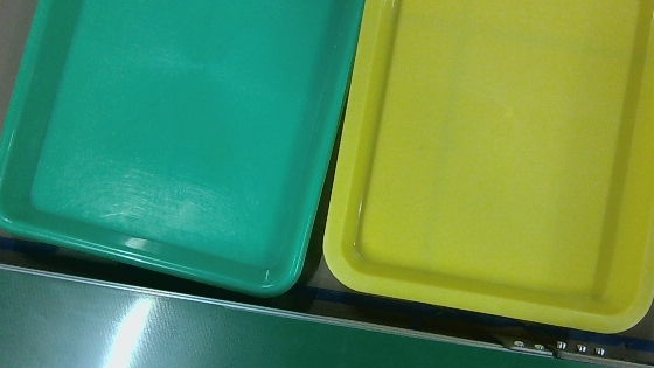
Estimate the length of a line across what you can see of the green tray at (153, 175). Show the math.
Physical span ≈ 25.0 cm
Opposite edges: (24, 51), (336, 129)
Span in pixels = √((336 − 24)² + (129 − 51)²) = 322 px
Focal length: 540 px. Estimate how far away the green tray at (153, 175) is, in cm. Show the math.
Distance = focal length × physical span / span in pixels = 540 × 25.0 / 322 = 41.9 cm
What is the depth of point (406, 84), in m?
0.452
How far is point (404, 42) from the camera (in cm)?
45.3
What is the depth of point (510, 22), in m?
0.456
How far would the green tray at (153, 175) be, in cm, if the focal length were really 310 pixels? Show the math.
Distance = focal length × physical span / span in pixels = 310 × 25.0 / 322 = 24.1 cm
